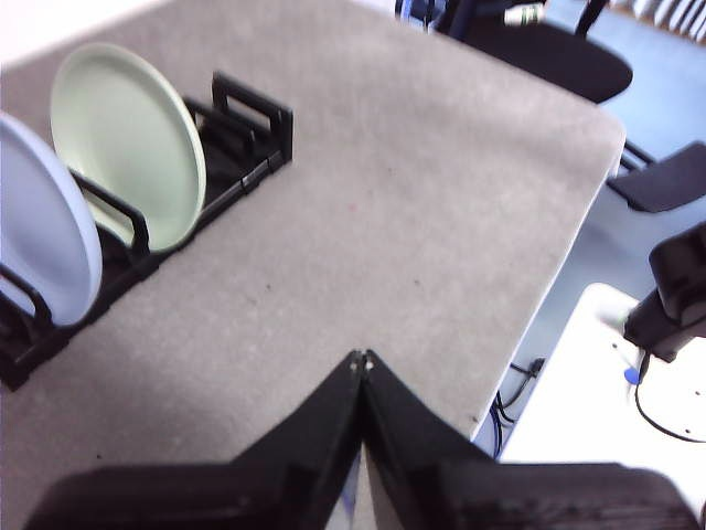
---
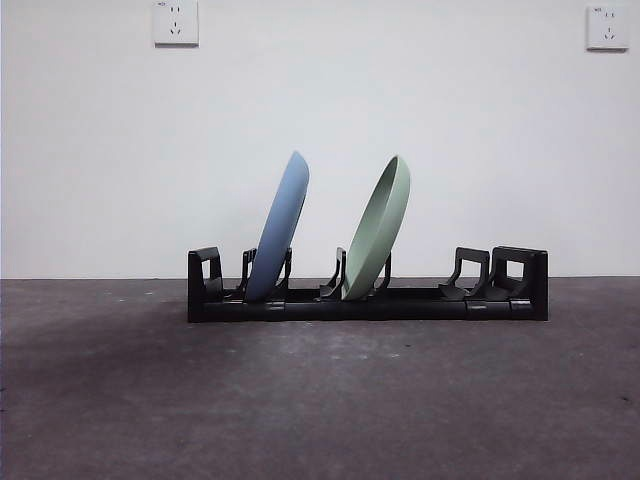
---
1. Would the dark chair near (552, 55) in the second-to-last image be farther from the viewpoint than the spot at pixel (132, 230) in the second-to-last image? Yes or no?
Yes
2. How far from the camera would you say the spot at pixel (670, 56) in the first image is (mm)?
2720 mm
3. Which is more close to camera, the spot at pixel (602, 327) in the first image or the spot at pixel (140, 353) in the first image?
The spot at pixel (140, 353) in the first image
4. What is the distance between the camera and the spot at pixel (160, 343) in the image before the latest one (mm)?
492 mm
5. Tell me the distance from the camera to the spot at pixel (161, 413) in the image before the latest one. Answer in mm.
451 mm
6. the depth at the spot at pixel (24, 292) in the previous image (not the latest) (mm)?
428 mm
